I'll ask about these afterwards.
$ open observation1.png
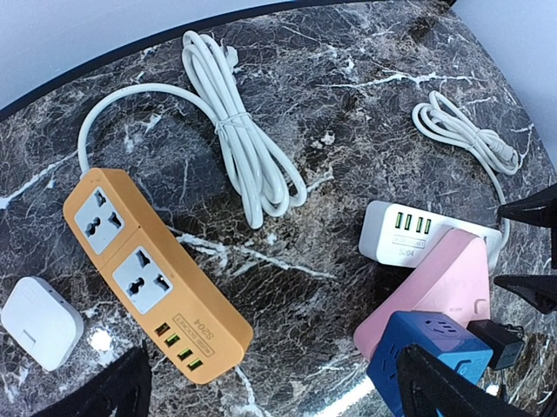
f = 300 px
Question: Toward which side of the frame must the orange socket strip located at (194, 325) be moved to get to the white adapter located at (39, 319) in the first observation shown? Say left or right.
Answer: left

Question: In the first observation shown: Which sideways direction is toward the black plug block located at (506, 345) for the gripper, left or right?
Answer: right

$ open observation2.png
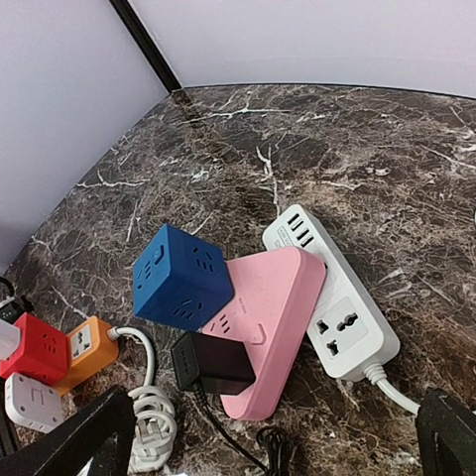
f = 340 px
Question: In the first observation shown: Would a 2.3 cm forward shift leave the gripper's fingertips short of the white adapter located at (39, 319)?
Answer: yes

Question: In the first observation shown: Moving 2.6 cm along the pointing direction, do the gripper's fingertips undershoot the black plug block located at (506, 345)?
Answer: yes

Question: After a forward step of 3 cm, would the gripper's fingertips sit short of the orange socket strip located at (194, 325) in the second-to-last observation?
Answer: yes

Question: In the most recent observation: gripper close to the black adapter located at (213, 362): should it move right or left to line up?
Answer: left

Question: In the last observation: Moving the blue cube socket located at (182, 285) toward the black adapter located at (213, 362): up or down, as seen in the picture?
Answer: down

